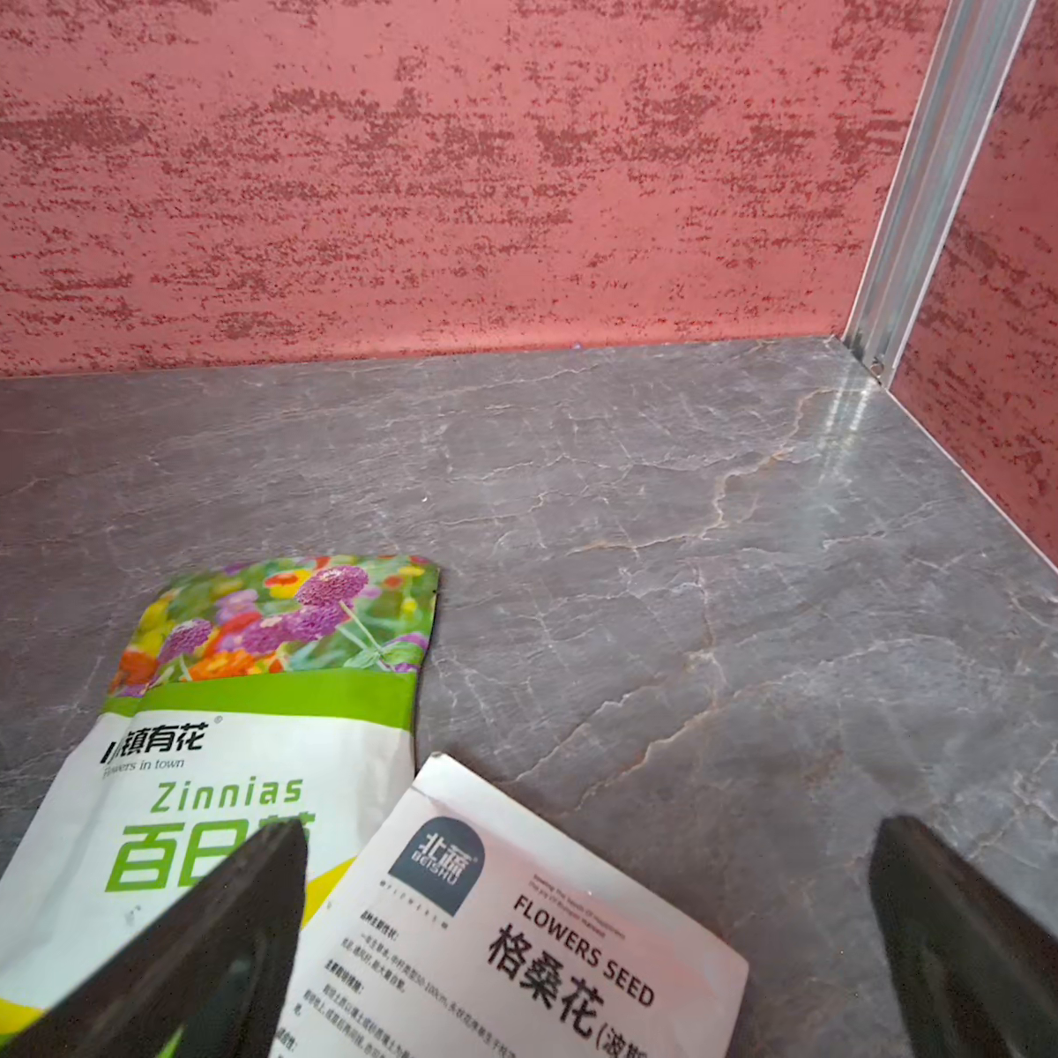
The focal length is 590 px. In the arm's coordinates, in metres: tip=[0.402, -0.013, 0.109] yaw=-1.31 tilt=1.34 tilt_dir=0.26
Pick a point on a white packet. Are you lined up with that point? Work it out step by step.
White packet: pixel (523, 943)
Spot straight below the gripper: (583, 1019)
Error right in the image ≈ -0.016 m
Error up in the image ≈ 0.016 m
Image right, in the arm's axes = (cos(yaw), sin(yaw)) = (cos(-1.31), sin(-1.31)) = (0.258, -0.966)
Image up, in the arm's axes = (-sin(yaw), cos(yaw)) = (0.966, 0.258)
Move = error right × image right + error up × image up = -0.016 × (0.258, -0.966) + 0.016 × (0.966, 0.258) = (0.011, 0.020) m
Goal = tip + move = (0.402, -0.013) + (0.011, 0.020) = (0.413, 0.007) m
Length of the move = √(0.011² + 0.020²) = 0.023 m
Lined up (within 0.02 m)? 0.023 ≥ 0.02, so no
